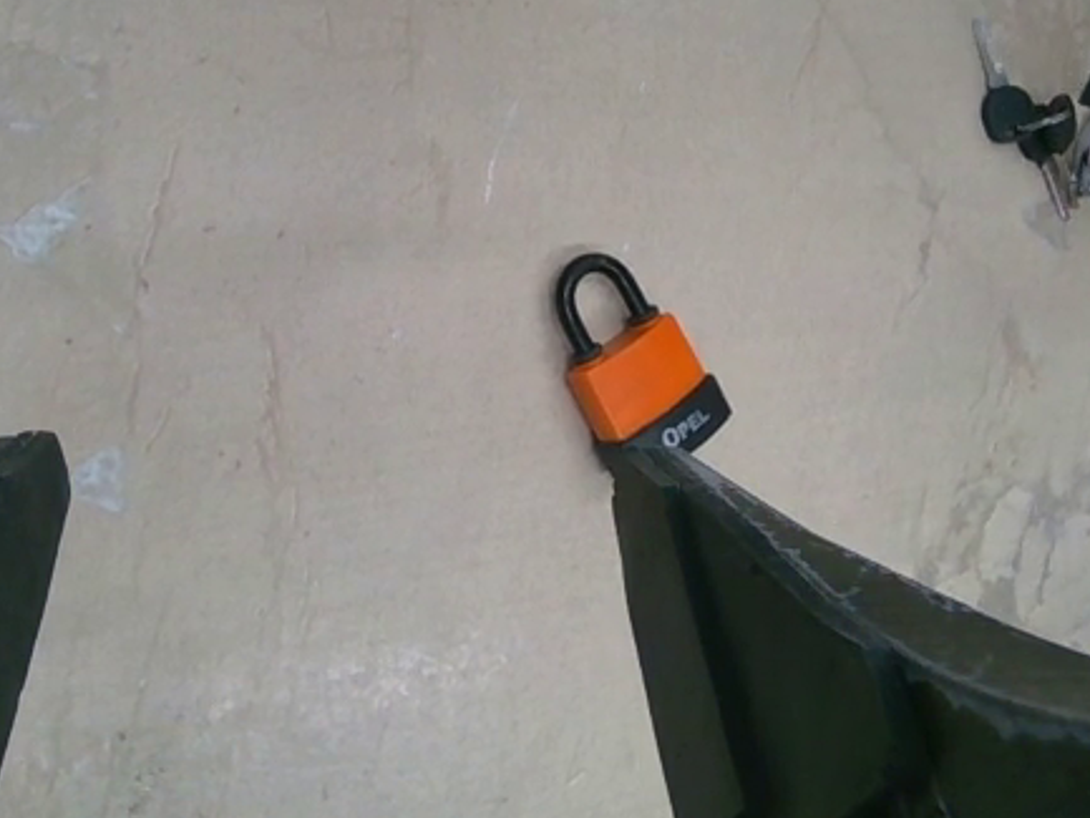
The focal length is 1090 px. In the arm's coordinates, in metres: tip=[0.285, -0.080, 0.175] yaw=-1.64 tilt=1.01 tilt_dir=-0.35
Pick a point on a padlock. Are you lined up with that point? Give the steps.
Padlock: at (648, 396)
Where the gripper would land if lowered straight down: (116, 430)
Gap right in the picture ≈ 0.166 m
Gap up in the picture ≈ 0.011 m
Picture right, in the arm's axes = (cos(yaw), sin(yaw)) = (cos(-1.64), sin(-1.64)) = (-0.069, -0.998)
Picture up, in the arm's axes = (-sin(yaw), cos(yaw)) = (0.998, -0.069)
Move = gap right × picture right + gap up × picture up = 0.166 × (-0.069, -0.998) + 0.011 × (0.998, -0.069) = (0.000, -0.166) m
New position = tip + move = (0.285, -0.080) + (0.000, -0.166) = (0.285, -0.246) m
Length of the move = √(0.000² + (-0.166)²) = 0.166 m
Lined up (within 0.02 m)? 0.166 ≥ 0.02, so no
